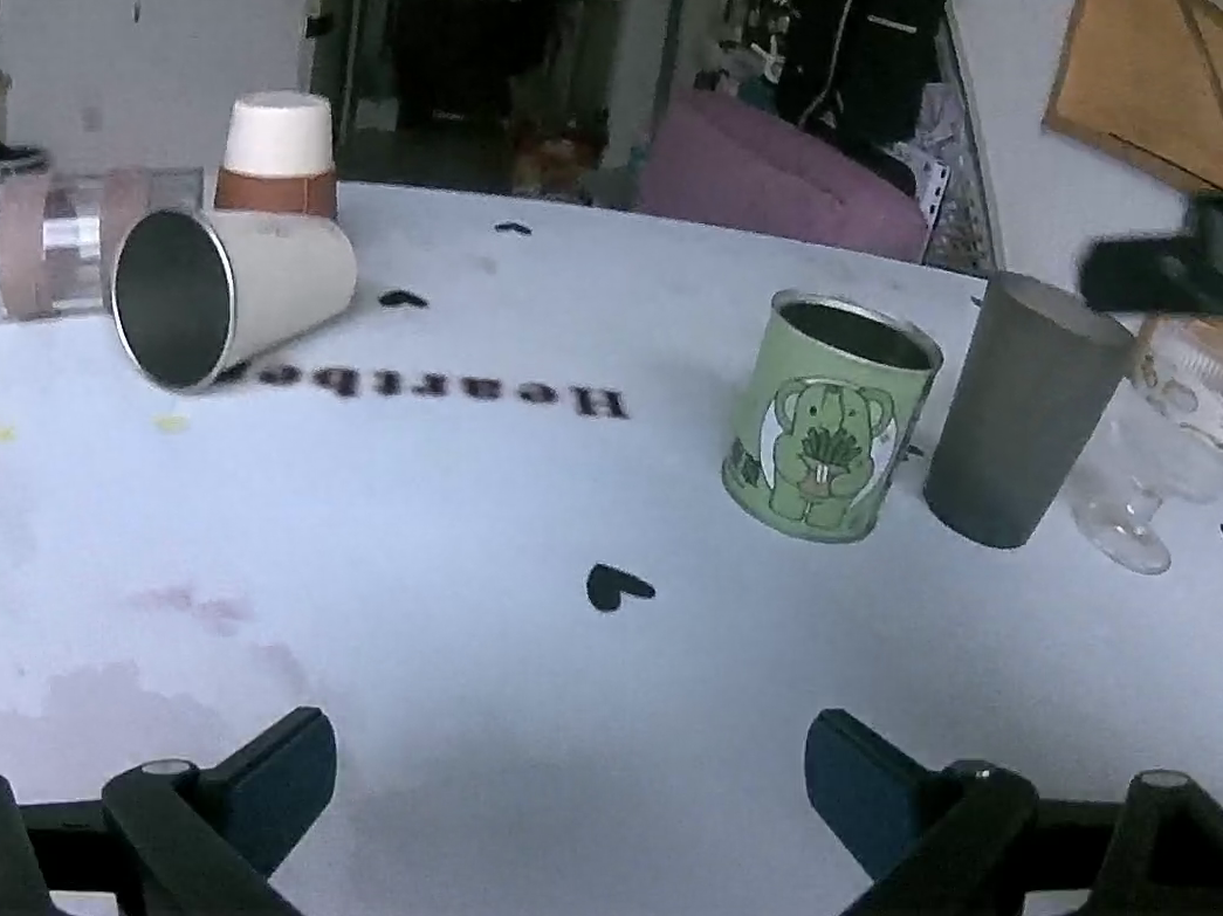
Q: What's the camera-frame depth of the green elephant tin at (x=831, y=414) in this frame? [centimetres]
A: It's 31.4 centimetres away.
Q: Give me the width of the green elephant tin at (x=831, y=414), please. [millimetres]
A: Probably around 69 millimetres.
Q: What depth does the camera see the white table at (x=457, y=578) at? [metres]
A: 0.288 metres or so.
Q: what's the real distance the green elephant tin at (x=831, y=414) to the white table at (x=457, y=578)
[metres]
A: 0.149 metres
